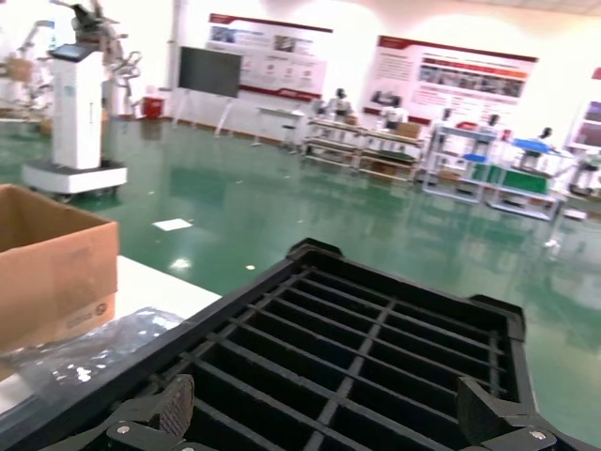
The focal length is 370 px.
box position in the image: column 56, row 264
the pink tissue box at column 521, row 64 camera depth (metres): pink tissue box not found
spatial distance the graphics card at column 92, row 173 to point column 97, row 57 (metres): no graphics card in view
